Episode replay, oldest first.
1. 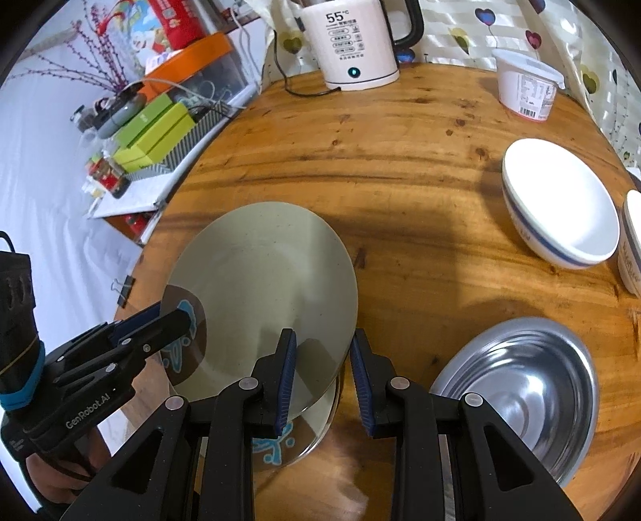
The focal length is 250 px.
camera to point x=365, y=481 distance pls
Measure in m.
0.118 m
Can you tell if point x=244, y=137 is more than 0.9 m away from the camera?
no
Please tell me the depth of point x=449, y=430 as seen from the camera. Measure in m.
0.062 m
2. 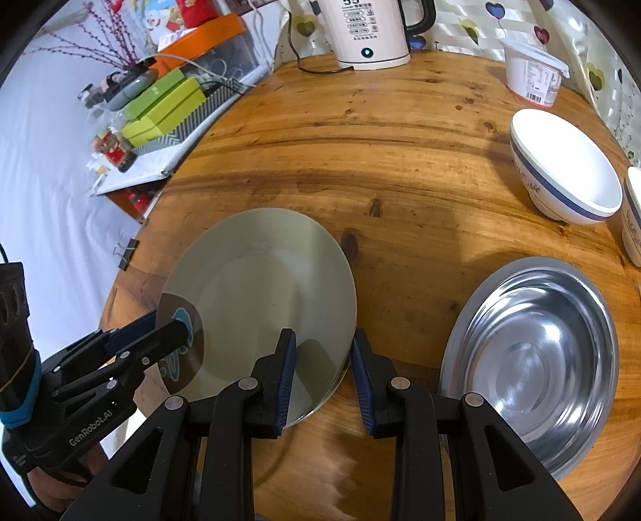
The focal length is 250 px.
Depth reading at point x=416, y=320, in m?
0.145 m
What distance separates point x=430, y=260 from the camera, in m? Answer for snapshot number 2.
0.158 m
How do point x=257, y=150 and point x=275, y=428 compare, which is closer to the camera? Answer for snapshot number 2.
point x=275, y=428
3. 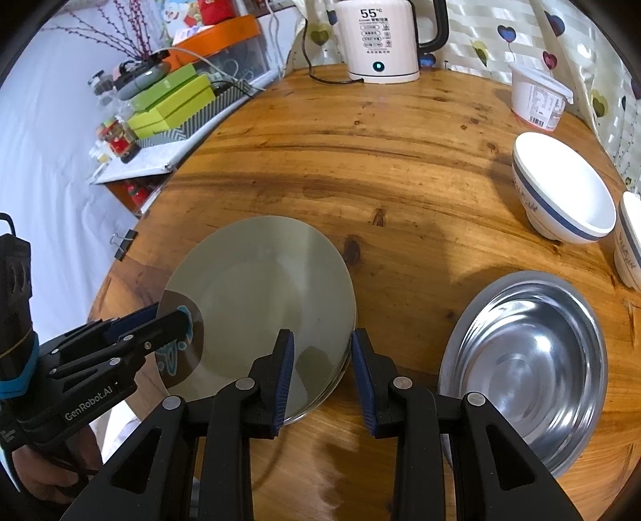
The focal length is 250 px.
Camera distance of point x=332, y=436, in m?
0.128 m
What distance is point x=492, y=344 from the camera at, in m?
0.124 m
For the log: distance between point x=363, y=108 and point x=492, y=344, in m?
0.331 m
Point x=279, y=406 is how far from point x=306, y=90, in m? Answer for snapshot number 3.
0.497 m
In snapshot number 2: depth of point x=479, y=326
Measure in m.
0.108 m
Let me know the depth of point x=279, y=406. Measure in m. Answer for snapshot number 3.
0.072 m
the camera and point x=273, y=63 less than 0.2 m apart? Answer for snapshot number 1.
no
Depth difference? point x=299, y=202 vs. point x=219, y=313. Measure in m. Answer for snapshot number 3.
0.066 m
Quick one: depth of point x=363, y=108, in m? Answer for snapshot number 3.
0.294 m
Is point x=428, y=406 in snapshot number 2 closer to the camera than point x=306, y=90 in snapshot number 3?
yes
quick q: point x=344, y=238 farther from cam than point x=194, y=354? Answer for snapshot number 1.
yes
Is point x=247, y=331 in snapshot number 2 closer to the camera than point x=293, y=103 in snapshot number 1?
yes
